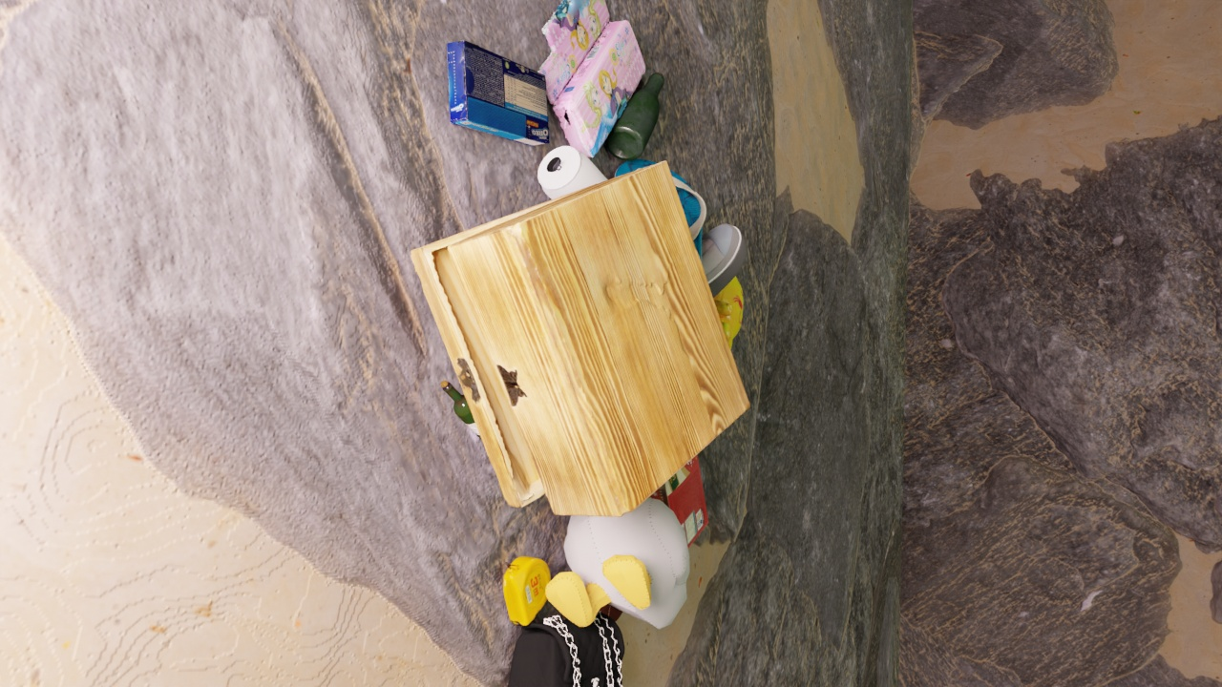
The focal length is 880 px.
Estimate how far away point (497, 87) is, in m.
0.933
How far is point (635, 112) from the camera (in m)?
1.184
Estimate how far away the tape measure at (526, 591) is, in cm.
95.4
